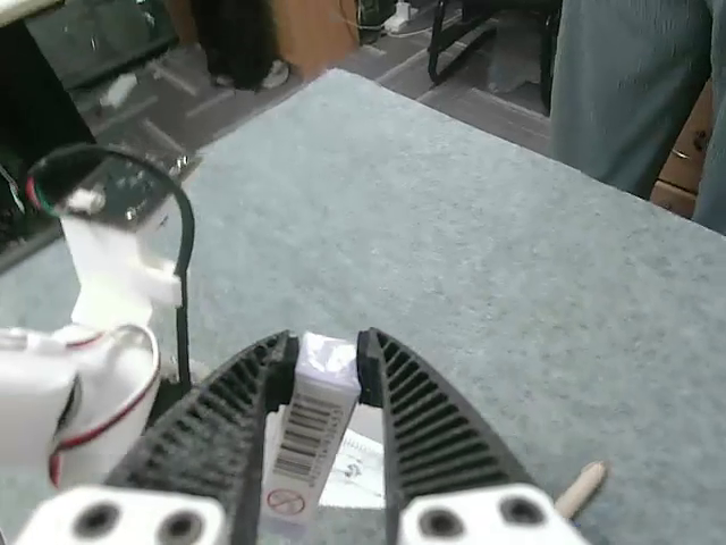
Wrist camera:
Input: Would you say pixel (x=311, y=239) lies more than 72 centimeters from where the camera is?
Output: no
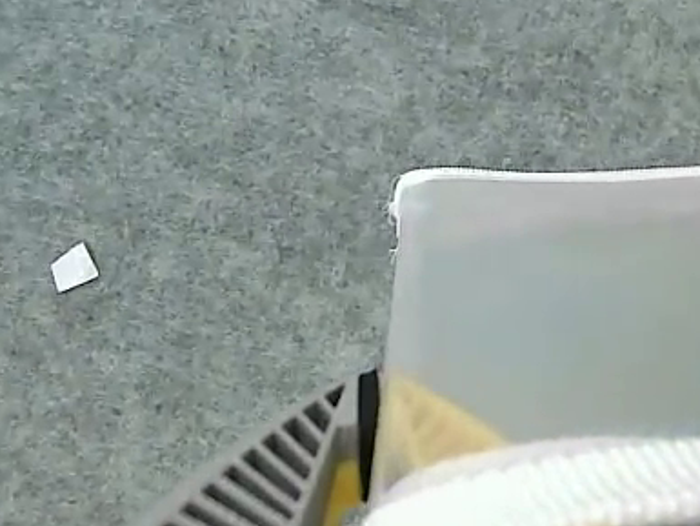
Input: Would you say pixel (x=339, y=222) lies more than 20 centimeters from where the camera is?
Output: yes
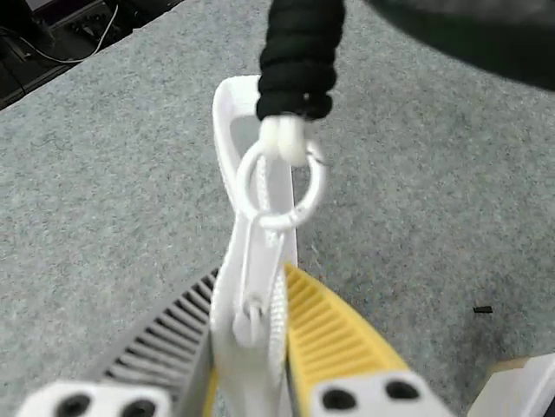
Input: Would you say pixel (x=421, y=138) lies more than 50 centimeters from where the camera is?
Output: no
